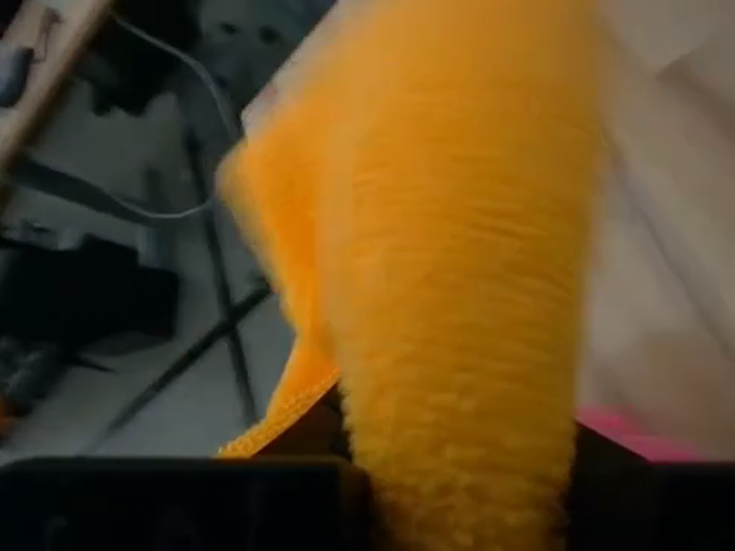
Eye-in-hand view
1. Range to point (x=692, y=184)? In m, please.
around 0.243 m
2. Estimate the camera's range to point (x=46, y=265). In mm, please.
around 1818 mm
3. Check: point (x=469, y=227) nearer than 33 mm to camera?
no
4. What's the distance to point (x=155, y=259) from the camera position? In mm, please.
around 2272 mm
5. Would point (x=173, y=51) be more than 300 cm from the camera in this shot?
no
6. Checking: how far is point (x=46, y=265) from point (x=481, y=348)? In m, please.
around 2.117 m
